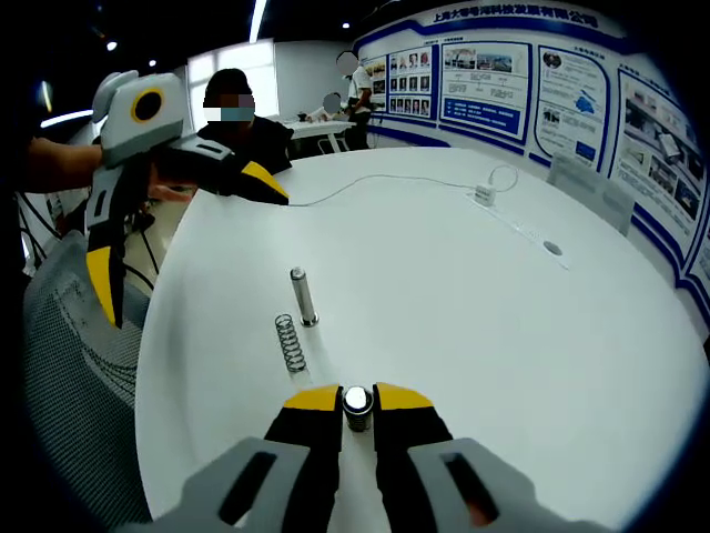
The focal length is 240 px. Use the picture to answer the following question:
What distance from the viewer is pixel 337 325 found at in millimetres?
201

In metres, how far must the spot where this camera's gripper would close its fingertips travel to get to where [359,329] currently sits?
0.074

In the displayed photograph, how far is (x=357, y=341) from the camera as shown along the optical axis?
7.43 inches

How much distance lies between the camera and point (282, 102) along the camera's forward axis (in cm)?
326.8

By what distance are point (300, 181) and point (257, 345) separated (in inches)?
16.82

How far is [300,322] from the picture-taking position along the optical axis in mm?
204

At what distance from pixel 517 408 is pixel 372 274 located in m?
0.194

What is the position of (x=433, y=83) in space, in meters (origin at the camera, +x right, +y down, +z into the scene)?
(0.895, -2.303, 2.024)

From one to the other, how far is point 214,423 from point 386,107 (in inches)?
158.72

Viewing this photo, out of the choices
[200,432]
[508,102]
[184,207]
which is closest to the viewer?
[200,432]

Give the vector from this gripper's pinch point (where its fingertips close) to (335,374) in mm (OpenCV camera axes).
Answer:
(-22, 14, 40)

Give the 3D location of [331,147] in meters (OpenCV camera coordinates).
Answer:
(-0.278, -1.273, 2.084)

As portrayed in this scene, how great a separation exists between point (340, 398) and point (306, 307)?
0.105m

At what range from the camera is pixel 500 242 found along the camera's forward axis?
0.302 meters

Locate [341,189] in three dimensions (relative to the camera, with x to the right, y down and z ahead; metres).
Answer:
(-0.036, -0.169, 0.442)

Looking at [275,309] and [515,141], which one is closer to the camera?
[275,309]

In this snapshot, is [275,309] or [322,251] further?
[322,251]

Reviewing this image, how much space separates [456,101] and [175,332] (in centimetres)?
288.9

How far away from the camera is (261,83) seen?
9.385 feet

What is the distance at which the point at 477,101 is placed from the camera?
1.661 metres

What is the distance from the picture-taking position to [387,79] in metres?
2.666

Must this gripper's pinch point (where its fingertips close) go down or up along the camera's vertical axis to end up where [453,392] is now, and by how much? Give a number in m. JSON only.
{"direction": "down", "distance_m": 0.026}

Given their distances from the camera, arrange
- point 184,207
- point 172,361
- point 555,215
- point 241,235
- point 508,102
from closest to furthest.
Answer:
point 172,361 < point 241,235 < point 555,215 < point 508,102 < point 184,207

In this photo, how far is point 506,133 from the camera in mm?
1576

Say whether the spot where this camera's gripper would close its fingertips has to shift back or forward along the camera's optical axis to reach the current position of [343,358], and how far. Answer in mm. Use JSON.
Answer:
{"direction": "forward", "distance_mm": 51}

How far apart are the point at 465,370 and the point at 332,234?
0.234 meters

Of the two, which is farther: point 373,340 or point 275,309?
point 275,309
